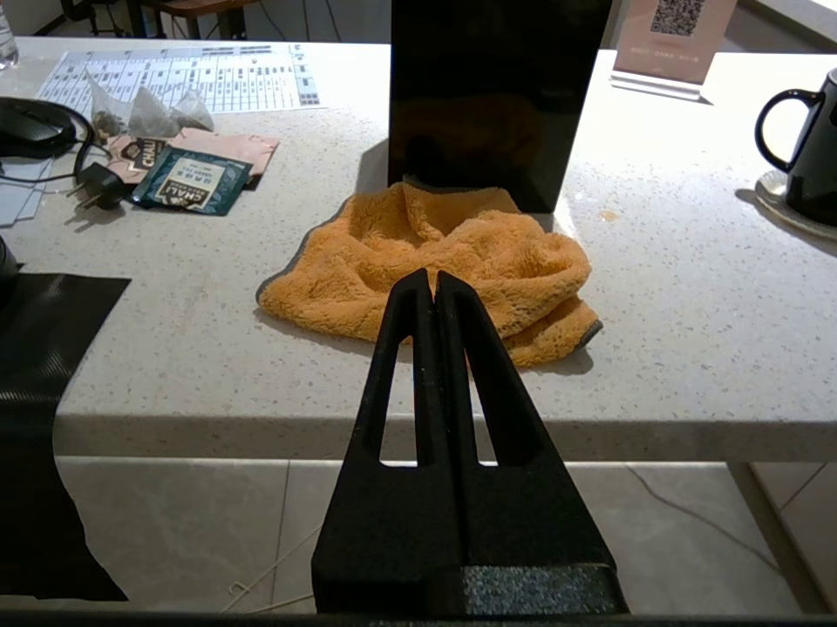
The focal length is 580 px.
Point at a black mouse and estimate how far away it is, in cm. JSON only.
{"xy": [9, 127], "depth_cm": 48.4}
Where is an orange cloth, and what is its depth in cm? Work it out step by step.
Location: (404, 229)
Endpoints: (304, 243), (579, 289)
Apparent size = sqrt((579 - 304)^2 + (289 - 243)^2) = 279 px
Physical size ≈ 17.6 cm
Distance from the camera = focal length * physical size / apparent size = 580 * 17.6 / 279 = 36.6 cm
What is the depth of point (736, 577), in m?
1.109
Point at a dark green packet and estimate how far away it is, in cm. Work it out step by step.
Location: (194, 181)
Endpoints: (146, 174), (239, 193)
Apparent size = sqrt((239 - 146)^2 + (193 - 174)^2) = 95 px
Physical size ≈ 7.4 cm
Distance from the camera = focal length * physical size / apparent size = 580 * 7.4 / 95 = 45.2 cm
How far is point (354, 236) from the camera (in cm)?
40.7
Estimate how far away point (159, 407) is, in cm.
30.2
